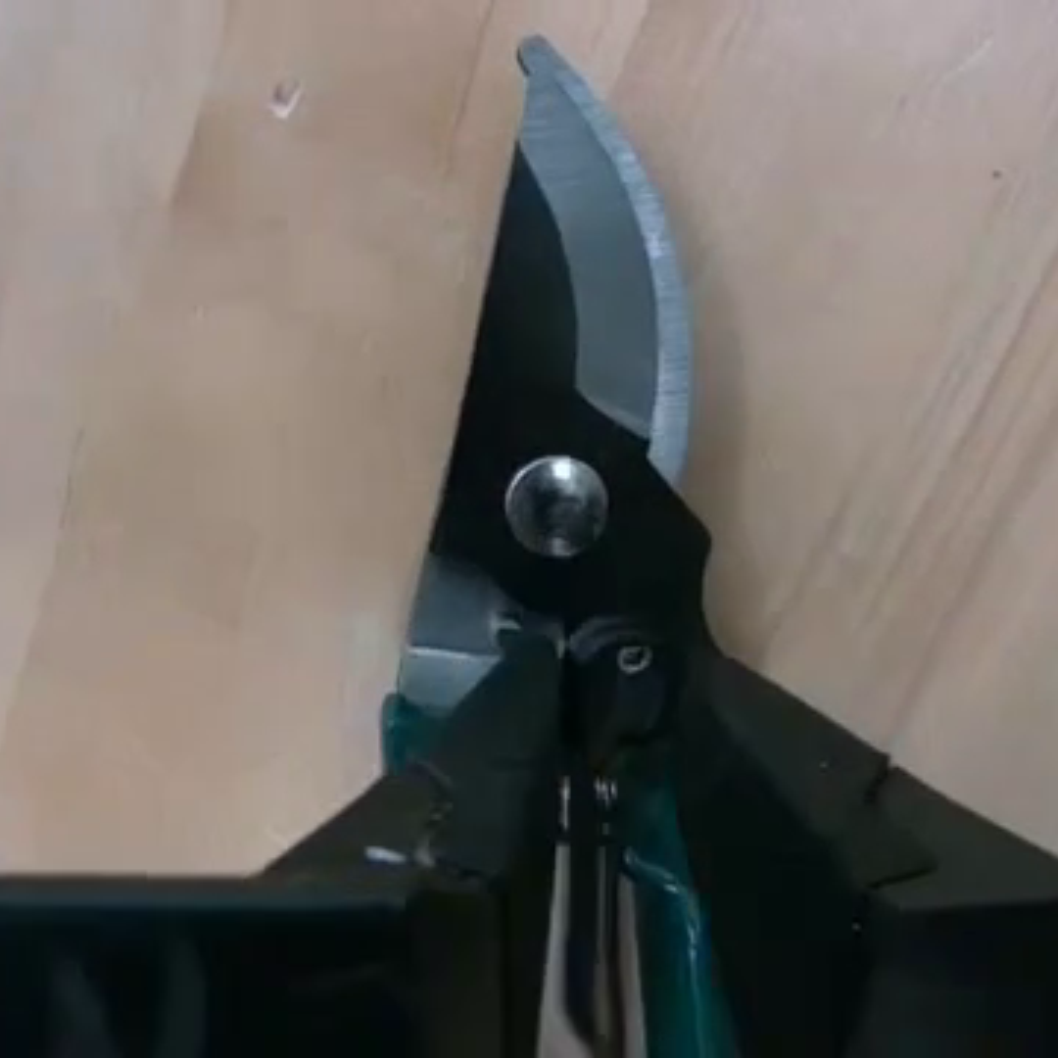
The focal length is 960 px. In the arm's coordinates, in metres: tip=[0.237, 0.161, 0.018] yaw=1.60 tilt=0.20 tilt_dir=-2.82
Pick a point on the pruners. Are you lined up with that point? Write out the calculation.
Pruners: at (568, 515)
Where the gripper would land: (617, 702)
Gap right in the image ≈ -0.005 m
Gap up in the image ≈ 0.021 m
Image right, in the arm's axes = (cos(yaw), sin(yaw)) = (cos(1.60), sin(1.60)) = (-0.029, 1.000)
Image up, in the arm's axes = (-sin(yaw), cos(yaw)) = (-1.000, -0.029)
Move = gap right × image right + gap up × image up = -0.005 × (-0.029, 1.000) + 0.021 × (-1.000, -0.029) = (-0.021, -0.006) m
New position = tip + move = (0.237, 0.161) + (-0.021, -0.006) = (0.216, 0.155) m
Length of the move = √((-0.021)² + (-0.006)²) = 0.022 m
Lined up (within 0.02 m)? 0.022 ≥ 0.02, so no
